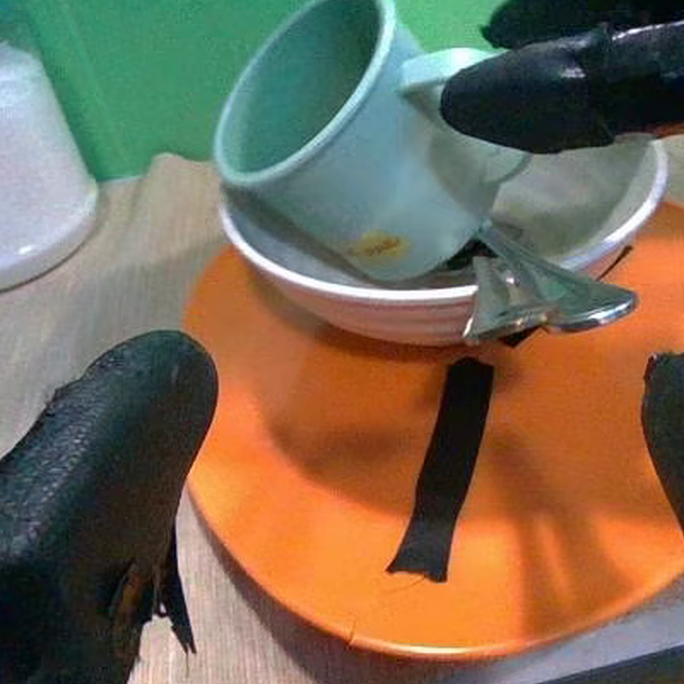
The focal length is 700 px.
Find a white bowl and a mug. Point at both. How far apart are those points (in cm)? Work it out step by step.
White bowl: pixel (577, 204), depth ≈ 26.9 cm
Mug: pixel (332, 135), depth ≈ 21.2 cm
Gap in the image plane ≈ 9.1 cm
Depth gap = 26.9 - 21.2 = 5.7 cm
Distance = √(gap in the image plane² + depth gap²) = √(9.1² + 5.7²) = 10.7 cm
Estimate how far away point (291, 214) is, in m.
0.240
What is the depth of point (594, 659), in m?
0.184
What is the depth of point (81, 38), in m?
0.372
